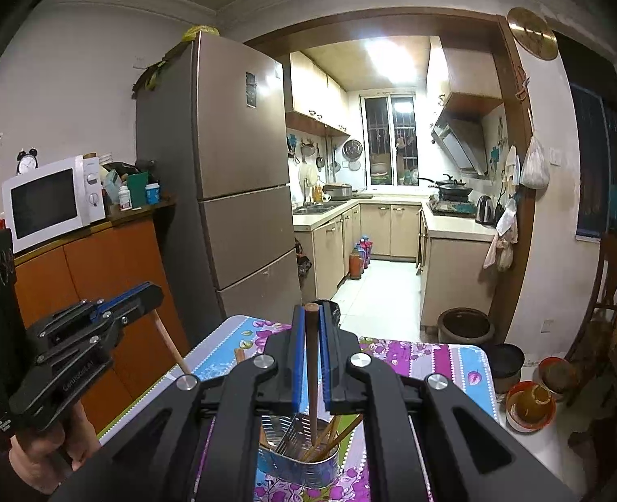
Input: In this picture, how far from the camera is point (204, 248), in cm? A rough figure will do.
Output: Point (204, 248) sits about 87cm away.
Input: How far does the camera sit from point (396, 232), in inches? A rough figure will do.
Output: Point (396, 232) sits about 114in away.
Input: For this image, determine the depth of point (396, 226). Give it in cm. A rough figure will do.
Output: Its depth is about 286cm.
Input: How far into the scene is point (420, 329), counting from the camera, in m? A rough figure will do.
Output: Somewhere near 1.70m.
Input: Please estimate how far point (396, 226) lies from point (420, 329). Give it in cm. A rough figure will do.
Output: roughly 148cm
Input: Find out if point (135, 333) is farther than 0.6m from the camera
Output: yep
